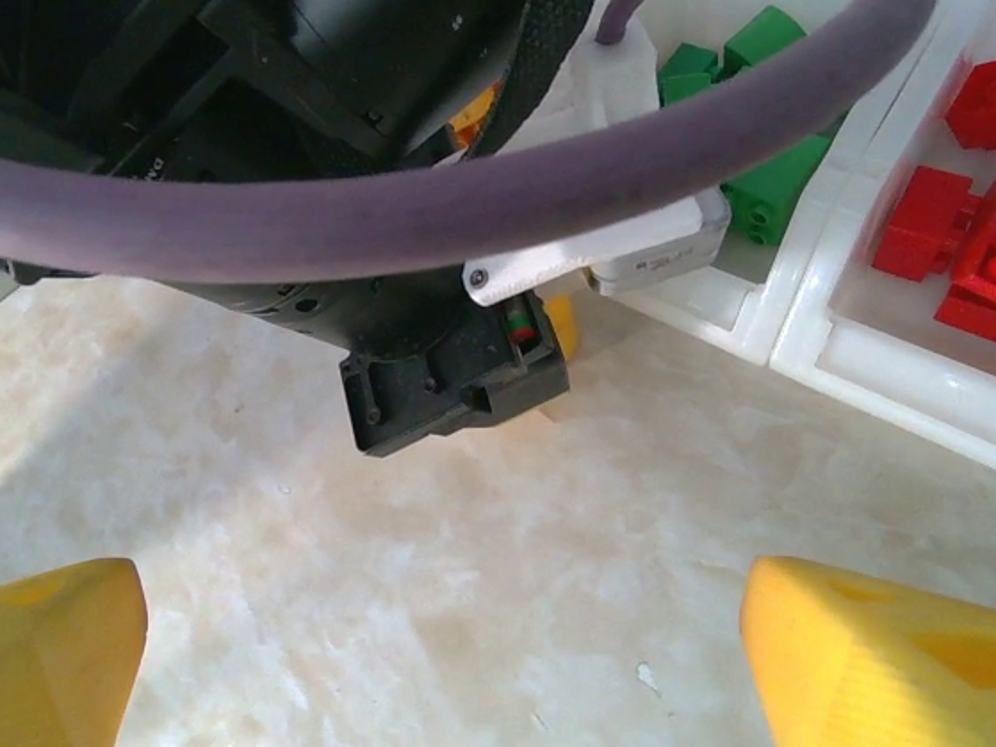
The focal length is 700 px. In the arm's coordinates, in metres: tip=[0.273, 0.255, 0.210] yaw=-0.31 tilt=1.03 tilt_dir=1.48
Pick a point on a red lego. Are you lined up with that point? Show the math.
Red lego: at (980, 111)
Going straight down, the gripper lands at: (627, 688)
Gap right in the picture ≈ 0.175 m
Gap up in the picture ≈ 0.201 m
Picture right, in the arm's axes = (cos(yaw), sin(yaw)) = (cos(-0.31), sin(-0.31)) = (0.952, -0.305)
Picture up, in the arm's axes = (-sin(yaw), cos(yaw)) = (0.305, 0.952)
Move = gap right × picture right + gap up × picture up = 0.175 × (0.952, -0.305) + 0.201 × (0.305, 0.952) = (0.228, 0.138) m
Goal = tip + move = (0.273, 0.255) + (0.228, 0.138) = (0.501, 0.393) m
Distance to move = √(0.228² + 0.138²) = 0.267 m
Lined up (within 0.02 m)? 0.267 ≥ 0.02, so no
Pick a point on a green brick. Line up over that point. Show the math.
Green brick: at (770, 31)
Going straight down, the gripper lands at: (627, 688)
Gap right in the picture ≈ 0.110 m
Gap up in the picture ≈ 0.267 m
Picture right, in the arm's axes = (cos(yaw), sin(yaw)) = (cos(-0.31), sin(-0.31)) = (0.952, -0.305)
Picture up, in the arm's axes = (-sin(yaw), cos(yaw)) = (0.305, 0.952)
Move = gap right × picture right + gap up × picture up = 0.110 × (0.952, -0.305) + 0.267 × (0.305, 0.952) = (0.186, 0.221) m
Goal = tip + move = (0.273, 0.255) + (0.186, 0.221) = (0.459, 0.476) m
Distance to move = √(0.186² + 0.221²) = 0.289 m
Lined up before the move (within 0.02 m)? 0.289 ≥ 0.02, so no
